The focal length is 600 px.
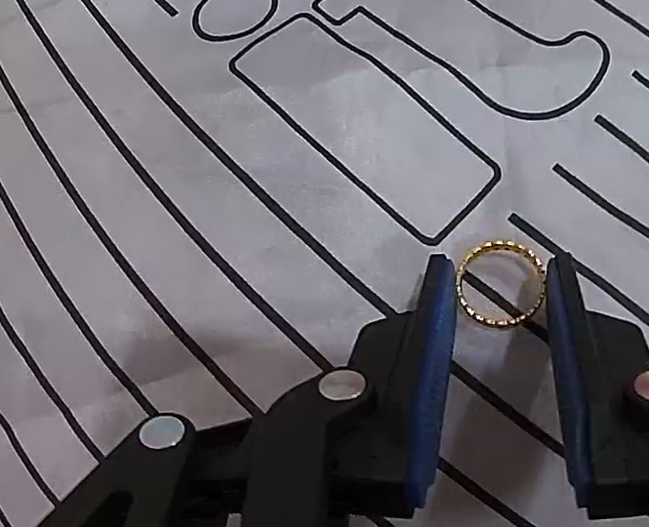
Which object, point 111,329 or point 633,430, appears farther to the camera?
point 111,329

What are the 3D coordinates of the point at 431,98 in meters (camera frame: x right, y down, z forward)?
(0.028, -0.043, 0.150)

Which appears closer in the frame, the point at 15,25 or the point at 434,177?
the point at 434,177

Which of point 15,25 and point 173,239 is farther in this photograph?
point 15,25

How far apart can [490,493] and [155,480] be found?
0.077 m

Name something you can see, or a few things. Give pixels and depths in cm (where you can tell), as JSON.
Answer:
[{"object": "small gold ring", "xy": [500, 285]}, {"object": "grey striped bedspread", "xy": [106, 222], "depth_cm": 15.2}]

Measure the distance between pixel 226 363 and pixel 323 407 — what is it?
61 millimetres

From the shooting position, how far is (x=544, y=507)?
0.117 meters

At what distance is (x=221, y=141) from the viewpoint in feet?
0.506

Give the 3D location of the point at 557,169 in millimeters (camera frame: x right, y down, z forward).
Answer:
(58, -23, 140)

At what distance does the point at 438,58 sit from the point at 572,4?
46 mm

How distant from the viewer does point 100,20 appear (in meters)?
0.174

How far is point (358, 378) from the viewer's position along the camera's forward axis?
3.38 inches

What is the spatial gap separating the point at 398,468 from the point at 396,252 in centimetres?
7.3

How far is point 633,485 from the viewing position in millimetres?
66

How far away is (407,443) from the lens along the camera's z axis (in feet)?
0.252

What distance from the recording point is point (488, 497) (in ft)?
0.395

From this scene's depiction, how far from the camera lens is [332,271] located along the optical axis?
5.53 inches
